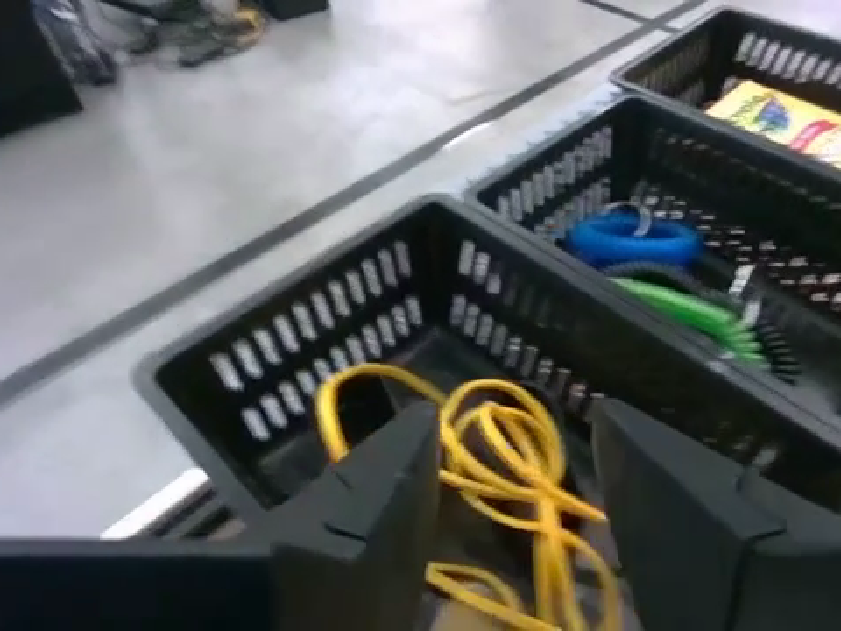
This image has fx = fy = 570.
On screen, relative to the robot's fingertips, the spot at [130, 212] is higher.
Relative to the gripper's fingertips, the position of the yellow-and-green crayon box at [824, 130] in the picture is higher.
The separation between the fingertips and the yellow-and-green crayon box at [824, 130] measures 24.8 centimetres.
